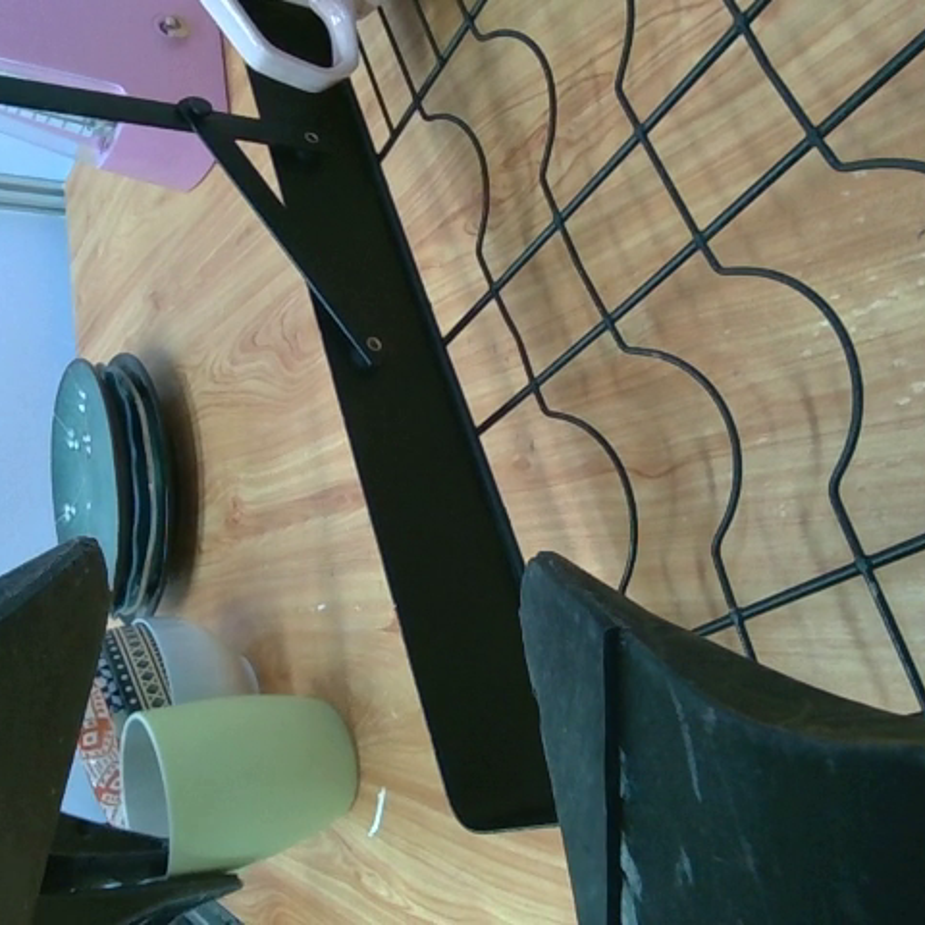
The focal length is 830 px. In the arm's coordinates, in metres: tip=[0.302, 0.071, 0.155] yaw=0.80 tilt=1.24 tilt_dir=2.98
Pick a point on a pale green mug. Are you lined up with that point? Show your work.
Pale green mug: pixel (236, 762)
Going straight down, the gripper lands at: (777, 523)
Offset right in the image ≈ -0.227 m
Offset up in the image ≈ -0.121 m
Image right, in the arm's axes = (cos(yaw), sin(yaw)) = (cos(0.80), sin(0.80)) = (0.697, 0.717)
Image up, in the arm's axes = (-sin(yaw), cos(yaw)) = (-0.717, 0.697)
Move = offset right × image right + offset up × image up = -0.227 × (0.697, 0.717) + (-0.121) × (-0.717, 0.697) = (-0.071, -0.247) m
Goal = tip + move = (0.302, 0.071) + (-0.071, -0.247) = (0.231, -0.176) m
Length of the move = √((-0.071)² + (-0.247)²) = 0.257 m
Lined up (within 0.02 m)? 0.257 ≥ 0.02, so no
